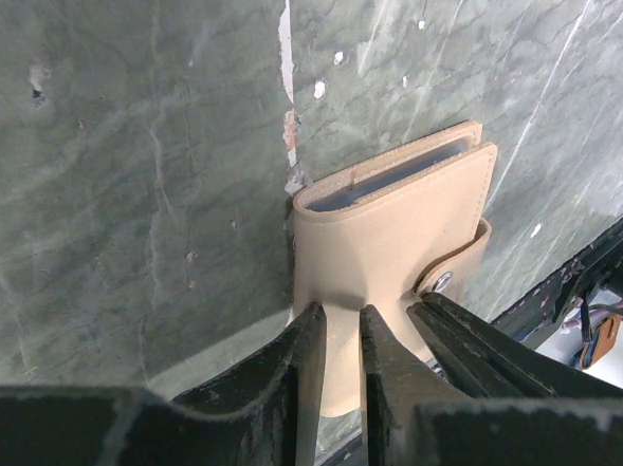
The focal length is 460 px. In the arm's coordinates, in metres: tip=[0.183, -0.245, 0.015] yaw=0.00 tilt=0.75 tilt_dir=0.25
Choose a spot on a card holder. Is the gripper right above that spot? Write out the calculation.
Card holder: pixel (388, 222)
Where the gripper would land: (340, 309)
Gap right in the image ≈ 0.015 m
Gap up in the image ≈ 0.030 m
Image right, in the arm's axes = (cos(yaw), sin(yaw)) = (cos(0.00), sin(0.00)) = (1.000, 0.000)
Image up, in the arm's axes = (-sin(yaw), cos(yaw)) = (0.000, 1.000)
Move = gap right * image right + gap up * image up = 0.015 * (1.000, 0.000) + 0.030 * (0.000, 1.000) = (0.015, 0.030) m
New position = tip + move = (0.183, -0.245) + (0.015, 0.030) = (0.198, -0.215) m
Length of the move = sqrt(0.015^2 + 0.030^2) = 0.034 m
Lined up (within 0.02 m)? 0.034 >= 0.02, so no
